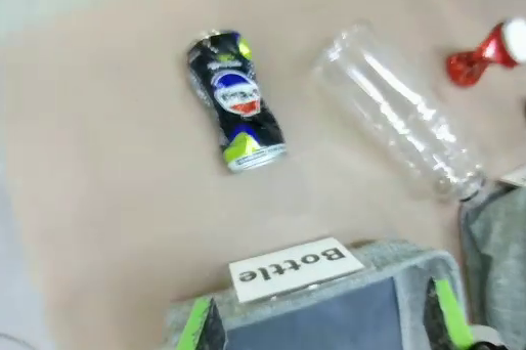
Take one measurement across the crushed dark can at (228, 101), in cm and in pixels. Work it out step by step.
True size ≈ 4.9 cm
Edge pixels: (210, 109), (259, 90)
Size in the image = √((259 - 210)² + (109 - 90)²) = 53 px
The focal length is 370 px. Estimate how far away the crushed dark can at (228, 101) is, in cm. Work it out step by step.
Depth = focal length · true size / size in the image = 370 · 4.9 / 53 = 34.2 cm
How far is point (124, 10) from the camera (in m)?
0.36
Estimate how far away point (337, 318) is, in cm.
37.0
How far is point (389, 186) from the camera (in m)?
0.39
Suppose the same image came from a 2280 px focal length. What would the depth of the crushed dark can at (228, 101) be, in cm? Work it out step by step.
Depth = focal length · true size / size in the image = 2280 · 4.9 / 53 = 210.8 cm
